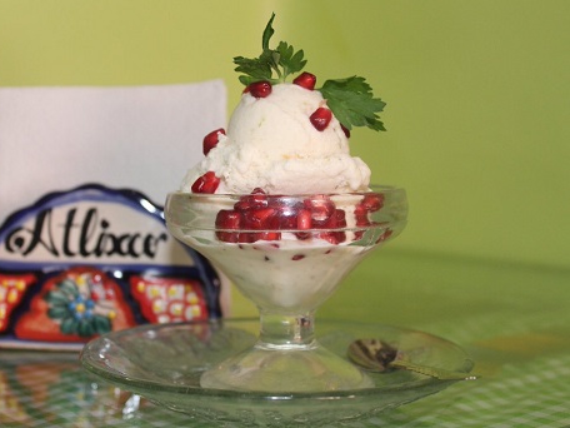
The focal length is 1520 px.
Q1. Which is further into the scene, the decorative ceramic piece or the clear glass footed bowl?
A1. the decorative ceramic piece

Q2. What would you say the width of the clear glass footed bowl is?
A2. 9.2 centimetres

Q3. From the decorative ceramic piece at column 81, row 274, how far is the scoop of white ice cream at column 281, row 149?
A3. 16.1 centimetres

